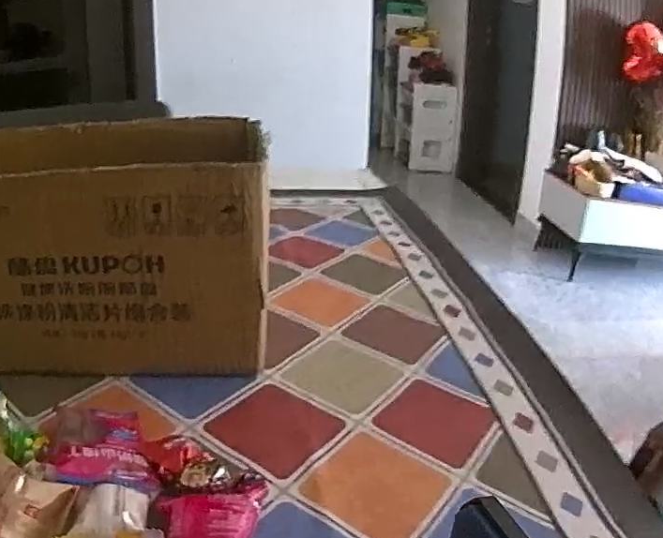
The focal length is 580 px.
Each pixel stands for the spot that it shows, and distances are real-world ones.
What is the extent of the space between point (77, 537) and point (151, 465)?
0.224 feet

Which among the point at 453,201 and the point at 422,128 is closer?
the point at 453,201

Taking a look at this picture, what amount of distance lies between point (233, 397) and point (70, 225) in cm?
15.1

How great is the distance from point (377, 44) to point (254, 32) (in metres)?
2.64

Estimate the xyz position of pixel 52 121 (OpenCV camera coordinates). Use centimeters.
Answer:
(-43.3, -24.7, 82.8)

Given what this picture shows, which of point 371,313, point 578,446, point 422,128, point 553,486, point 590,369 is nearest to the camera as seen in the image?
point 553,486

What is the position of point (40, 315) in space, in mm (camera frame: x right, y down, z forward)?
(-186, 28, 338)

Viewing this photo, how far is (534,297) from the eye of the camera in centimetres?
224.1

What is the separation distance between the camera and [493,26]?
3.30 m

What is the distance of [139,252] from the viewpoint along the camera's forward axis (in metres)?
0.33

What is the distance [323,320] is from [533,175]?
256.2 cm

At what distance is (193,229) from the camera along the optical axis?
0.33 m

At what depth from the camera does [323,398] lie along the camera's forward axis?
0.37 metres

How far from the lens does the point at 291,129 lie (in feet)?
5.26

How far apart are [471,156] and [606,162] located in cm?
144.2

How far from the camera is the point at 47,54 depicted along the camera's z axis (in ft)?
10.19

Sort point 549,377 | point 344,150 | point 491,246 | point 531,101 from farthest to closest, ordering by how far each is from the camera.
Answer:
point 531,101
point 491,246
point 344,150
point 549,377

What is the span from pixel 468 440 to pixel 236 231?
0.625 feet

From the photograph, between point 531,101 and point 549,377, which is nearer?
point 549,377

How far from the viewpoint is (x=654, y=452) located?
1.323ft

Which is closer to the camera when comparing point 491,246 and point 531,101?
point 491,246

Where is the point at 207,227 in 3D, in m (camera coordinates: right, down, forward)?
(-0.071, -0.025, 0.329)

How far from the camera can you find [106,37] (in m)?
1.54
